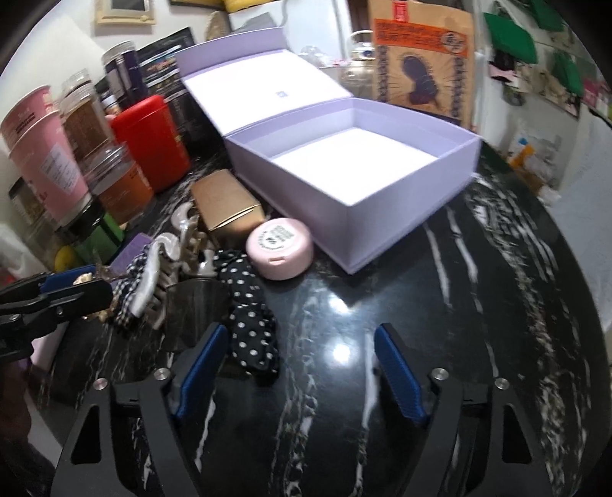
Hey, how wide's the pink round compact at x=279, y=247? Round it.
approx. 0.05 metres

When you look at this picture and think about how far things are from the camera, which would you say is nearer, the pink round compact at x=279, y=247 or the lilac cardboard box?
the pink round compact

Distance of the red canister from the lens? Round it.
approx. 0.23 metres

